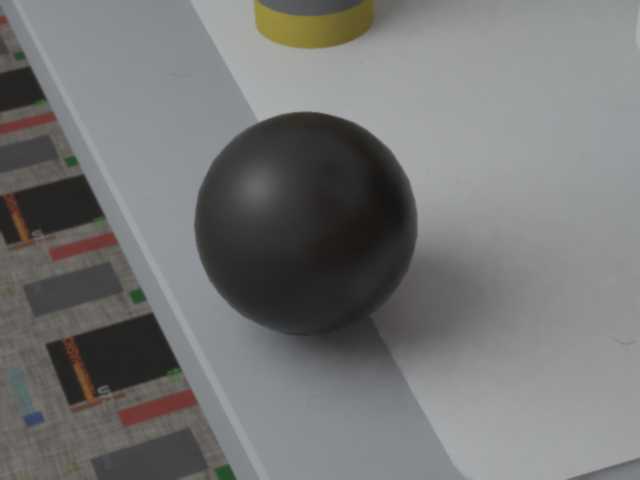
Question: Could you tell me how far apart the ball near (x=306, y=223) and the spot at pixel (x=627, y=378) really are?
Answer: Around 0.107 m

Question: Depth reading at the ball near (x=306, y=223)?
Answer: Around 0.382 m

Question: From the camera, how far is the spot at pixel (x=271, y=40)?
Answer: Around 0.568 m

